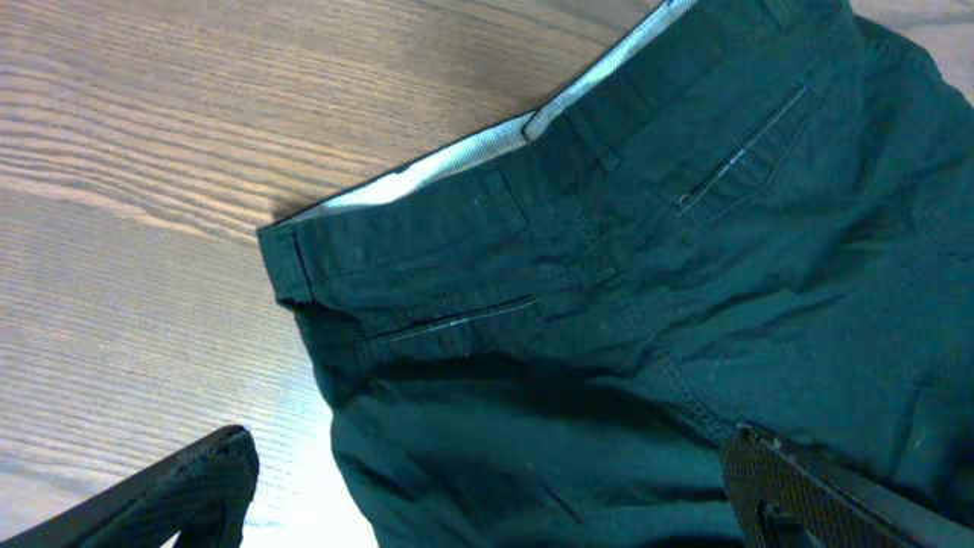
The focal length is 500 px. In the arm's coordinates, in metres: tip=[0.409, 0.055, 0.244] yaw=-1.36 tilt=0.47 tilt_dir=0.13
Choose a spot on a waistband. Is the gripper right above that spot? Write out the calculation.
Waistband: pixel (455, 160)
Where the gripper would land: (473, 327)
Offset right in the picture ≈ -0.014 m
Offset up in the picture ≈ 0.116 m
Picture right, in the arm's axes = (cos(yaw), sin(yaw)) = (cos(-1.36), sin(-1.36)) = (0.209, -0.978)
Picture up, in the arm's axes = (-sin(yaw), cos(yaw)) = (0.978, 0.209)
Move = offset right · picture right + offset up · picture up = -0.014 · (0.209, -0.978) + 0.116 · (0.978, 0.209) = (0.111, 0.038) m
New position = tip + move = (0.409, 0.055) + (0.111, 0.038) = (0.520, 0.093) m
Distance to move = √(0.111² + 0.038²) = 0.117 m
Lined up (within 0.02 m)? 0.117 ≥ 0.02, so no
